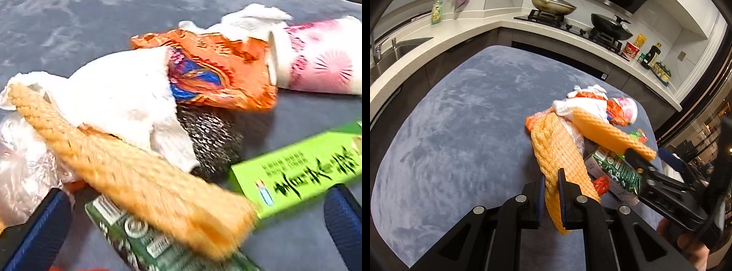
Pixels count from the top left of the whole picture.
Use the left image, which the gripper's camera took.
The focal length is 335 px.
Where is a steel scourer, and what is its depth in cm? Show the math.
Pixel: (214, 137)
Opposite edges: (205, 107), (223, 181)
Size in the image = sqrt((223 - 205)^2 + (181 - 107)^2) = 76 px
Actual size ≈ 5.0 cm
Depth = focal length * actual size / size in the image = 335 * 5.0 / 76 = 22.0 cm
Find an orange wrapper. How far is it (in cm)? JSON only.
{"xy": [224, 68], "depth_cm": 22.9}
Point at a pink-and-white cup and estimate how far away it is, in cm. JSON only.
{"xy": [326, 58], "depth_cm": 26.2}
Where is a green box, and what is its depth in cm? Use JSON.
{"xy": [326, 159], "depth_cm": 21.1}
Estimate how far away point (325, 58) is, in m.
0.26
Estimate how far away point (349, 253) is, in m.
0.09
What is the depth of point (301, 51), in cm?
26.4
